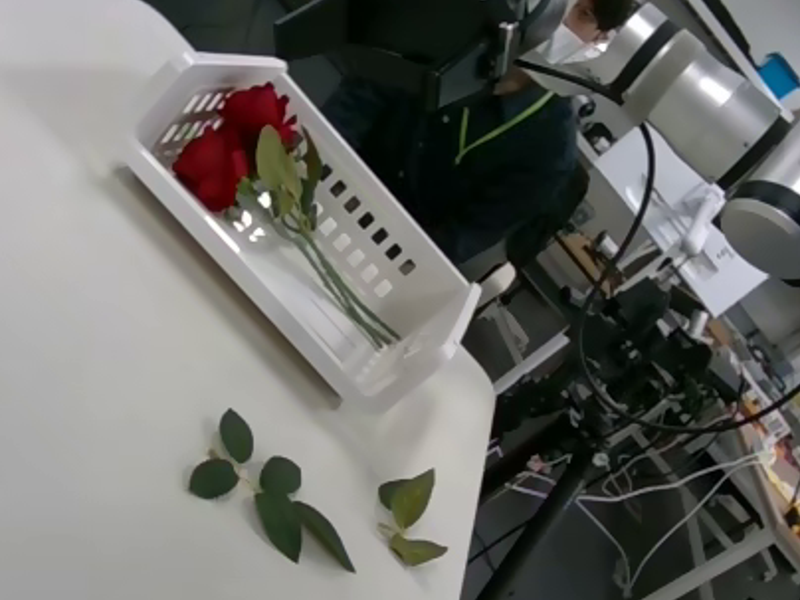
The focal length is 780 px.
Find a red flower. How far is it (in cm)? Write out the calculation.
Position in the image: (216, 165)
Opposite edges: (192, 140), (236, 185)
Size in pixels = √((236 - 192)² + (185 - 140)²) = 63 px
True size ≈ 6.0 cm
Distance from the camera = focal length × true size / size in pixels = 780 × 6.0 / 63 = 74.3 cm
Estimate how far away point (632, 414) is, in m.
1.170
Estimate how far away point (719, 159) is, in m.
0.567
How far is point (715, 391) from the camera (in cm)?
115.1
